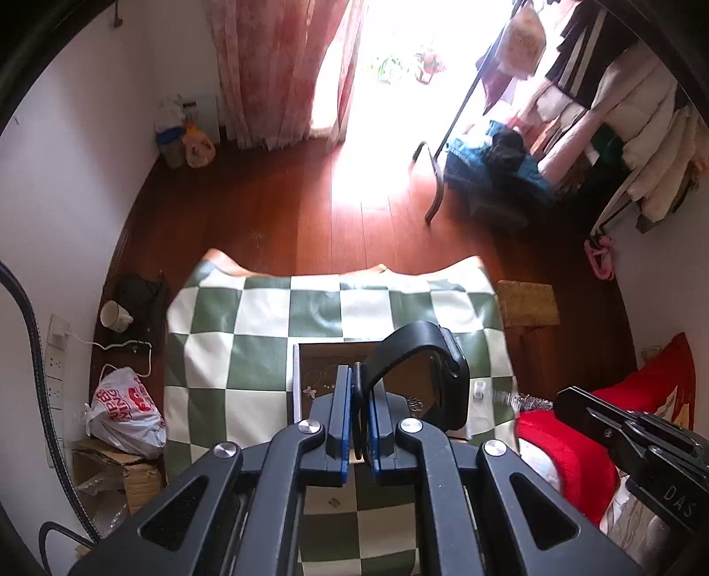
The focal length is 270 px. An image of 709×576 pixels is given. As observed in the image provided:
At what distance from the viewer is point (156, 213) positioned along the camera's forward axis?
34.47 inches

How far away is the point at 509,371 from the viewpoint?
0.405 metres

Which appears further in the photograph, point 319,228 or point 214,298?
point 319,228

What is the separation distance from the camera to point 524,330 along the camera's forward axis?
3.077ft

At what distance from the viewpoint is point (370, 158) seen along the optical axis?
3.875ft

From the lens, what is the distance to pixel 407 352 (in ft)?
0.307

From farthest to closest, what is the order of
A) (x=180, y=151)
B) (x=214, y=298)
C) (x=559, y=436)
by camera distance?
(x=180, y=151) → (x=559, y=436) → (x=214, y=298)

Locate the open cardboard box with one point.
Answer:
[296,381]

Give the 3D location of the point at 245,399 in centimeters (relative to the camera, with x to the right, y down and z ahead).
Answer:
(-13.2, 11.6, 29.1)

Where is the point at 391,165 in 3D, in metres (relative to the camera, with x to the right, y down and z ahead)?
(0.169, -0.655, 1.189)

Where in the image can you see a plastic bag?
(122, 403)

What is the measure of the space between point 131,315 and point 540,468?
119.8 centimetres

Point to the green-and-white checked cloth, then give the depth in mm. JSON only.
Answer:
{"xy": [231, 355], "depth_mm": 321}

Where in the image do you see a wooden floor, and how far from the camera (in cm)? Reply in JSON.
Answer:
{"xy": [310, 213], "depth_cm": 99.6}

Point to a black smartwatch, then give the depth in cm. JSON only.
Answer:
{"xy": [448, 377], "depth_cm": 9.2}

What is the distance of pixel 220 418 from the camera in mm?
278

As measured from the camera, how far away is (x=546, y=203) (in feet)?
3.454

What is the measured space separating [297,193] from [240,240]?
12.08 inches

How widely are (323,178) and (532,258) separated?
3.545 feet

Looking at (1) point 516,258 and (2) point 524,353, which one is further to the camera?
(1) point 516,258

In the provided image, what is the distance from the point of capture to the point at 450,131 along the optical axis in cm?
85.3

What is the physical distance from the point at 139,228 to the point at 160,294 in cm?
37.0
